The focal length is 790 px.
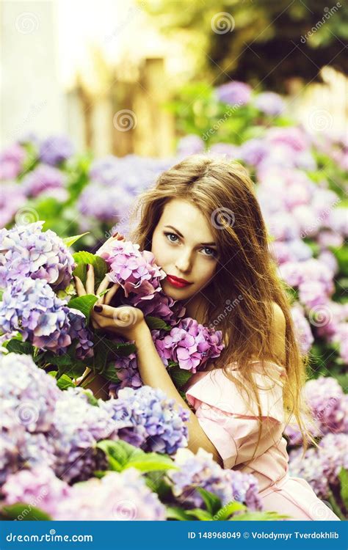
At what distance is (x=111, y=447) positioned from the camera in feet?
5.02

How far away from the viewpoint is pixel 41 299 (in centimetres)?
172

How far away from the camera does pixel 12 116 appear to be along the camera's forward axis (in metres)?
8.91

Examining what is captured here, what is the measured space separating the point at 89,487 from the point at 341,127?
8475mm

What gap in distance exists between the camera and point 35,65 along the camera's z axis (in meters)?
9.23

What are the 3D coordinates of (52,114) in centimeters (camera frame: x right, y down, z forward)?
(-147, -193, 954)

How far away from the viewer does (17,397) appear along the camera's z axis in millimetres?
1392

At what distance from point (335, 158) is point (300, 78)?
16.5ft

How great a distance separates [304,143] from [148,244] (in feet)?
11.2

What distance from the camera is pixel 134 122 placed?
31.9 ft

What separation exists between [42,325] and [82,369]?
253mm

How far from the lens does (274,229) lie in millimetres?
4113

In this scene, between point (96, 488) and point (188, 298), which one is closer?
point (96, 488)

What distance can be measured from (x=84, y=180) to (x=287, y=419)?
10.6ft

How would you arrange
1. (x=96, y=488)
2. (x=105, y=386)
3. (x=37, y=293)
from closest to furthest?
(x=96, y=488) → (x=37, y=293) → (x=105, y=386)

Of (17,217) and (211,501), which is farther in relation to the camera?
(17,217)

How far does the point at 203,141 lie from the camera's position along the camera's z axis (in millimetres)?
5496

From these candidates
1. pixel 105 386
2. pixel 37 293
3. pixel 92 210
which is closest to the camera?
pixel 37 293

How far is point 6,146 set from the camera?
5961mm

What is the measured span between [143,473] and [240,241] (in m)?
0.83

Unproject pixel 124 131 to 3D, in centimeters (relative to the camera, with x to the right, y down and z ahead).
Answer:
(-62, -179, 988)

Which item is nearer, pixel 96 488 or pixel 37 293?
pixel 96 488

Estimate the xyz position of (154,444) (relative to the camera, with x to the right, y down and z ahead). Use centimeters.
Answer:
(-4, 35, 161)
